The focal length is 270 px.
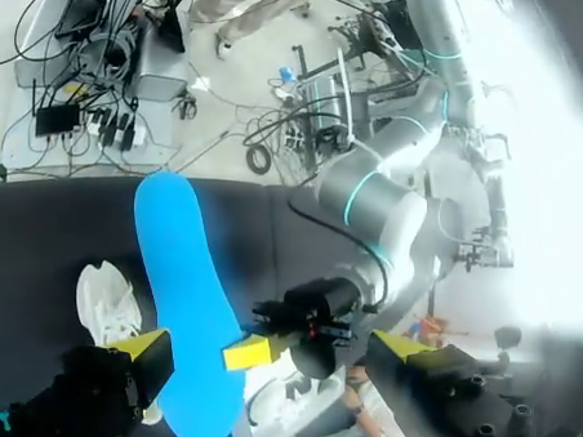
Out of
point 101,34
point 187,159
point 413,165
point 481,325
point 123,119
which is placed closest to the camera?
point 413,165

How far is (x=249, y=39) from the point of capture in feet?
5.58

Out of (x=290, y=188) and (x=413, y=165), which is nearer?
(x=413, y=165)

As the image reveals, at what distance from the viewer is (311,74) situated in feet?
6.55

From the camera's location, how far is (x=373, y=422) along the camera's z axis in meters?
1.05

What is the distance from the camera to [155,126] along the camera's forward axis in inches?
43.55

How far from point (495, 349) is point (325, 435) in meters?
3.85

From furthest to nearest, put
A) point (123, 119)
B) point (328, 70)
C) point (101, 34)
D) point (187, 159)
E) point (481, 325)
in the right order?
point (481, 325)
point (328, 70)
point (187, 159)
point (123, 119)
point (101, 34)

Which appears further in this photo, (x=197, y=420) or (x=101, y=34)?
(x=101, y=34)

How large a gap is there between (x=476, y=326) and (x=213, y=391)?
469.5cm

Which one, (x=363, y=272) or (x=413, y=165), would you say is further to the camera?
(x=413, y=165)

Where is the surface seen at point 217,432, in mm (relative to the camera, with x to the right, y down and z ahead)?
(-67, 201, 192)

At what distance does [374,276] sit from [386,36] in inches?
75.49

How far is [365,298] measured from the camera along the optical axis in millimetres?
325

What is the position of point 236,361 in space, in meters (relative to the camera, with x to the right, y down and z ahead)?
(-0.046, 0.122, 0.207)

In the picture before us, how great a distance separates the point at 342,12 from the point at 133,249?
13.269ft

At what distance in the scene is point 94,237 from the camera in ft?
1.26

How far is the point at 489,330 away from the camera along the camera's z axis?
322.3cm

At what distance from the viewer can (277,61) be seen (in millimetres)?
1896

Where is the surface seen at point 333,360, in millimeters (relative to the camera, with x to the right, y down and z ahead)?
(48, 154, 268)

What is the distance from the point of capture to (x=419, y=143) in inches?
17.39

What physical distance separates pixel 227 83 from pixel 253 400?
165.9 centimetres

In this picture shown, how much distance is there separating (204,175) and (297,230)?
0.82 m
